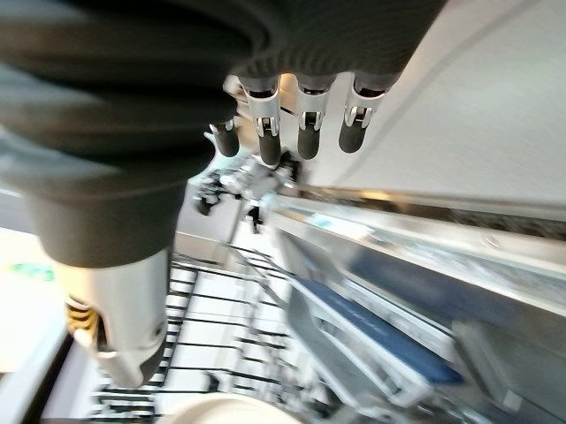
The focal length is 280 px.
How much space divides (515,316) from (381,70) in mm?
239

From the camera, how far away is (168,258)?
85 mm

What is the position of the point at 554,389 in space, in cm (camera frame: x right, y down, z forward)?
(21.5, 12.4, 20.4)

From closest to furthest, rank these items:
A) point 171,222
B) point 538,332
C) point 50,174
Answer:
point 50,174, point 171,222, point 538,332

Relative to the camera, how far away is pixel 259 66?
78 mm

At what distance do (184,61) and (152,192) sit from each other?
0.027 m

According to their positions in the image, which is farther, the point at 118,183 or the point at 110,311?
the point at 110,311

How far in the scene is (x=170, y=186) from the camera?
64 mm

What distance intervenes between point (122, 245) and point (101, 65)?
0.038 metres

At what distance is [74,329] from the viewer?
0.081m

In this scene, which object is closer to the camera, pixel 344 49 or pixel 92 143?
pixel 92 143

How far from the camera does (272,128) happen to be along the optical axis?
176mm

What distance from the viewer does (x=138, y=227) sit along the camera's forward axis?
6.6cm

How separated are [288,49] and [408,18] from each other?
0.094 feet

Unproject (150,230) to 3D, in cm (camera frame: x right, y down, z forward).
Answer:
(-3.0, 0.1, 7.0)

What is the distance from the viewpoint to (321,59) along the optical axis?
0.077 m

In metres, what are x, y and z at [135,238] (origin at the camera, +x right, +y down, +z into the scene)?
(-0.033, 0.003, 0.068)

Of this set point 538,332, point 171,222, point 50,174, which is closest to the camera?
point 50,174

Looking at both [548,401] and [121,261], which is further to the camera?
[548,401]

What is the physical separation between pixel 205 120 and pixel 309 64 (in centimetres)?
3.8

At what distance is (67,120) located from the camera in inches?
1.85

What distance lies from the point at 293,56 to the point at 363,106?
7.6cm

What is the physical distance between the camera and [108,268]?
0.229ft
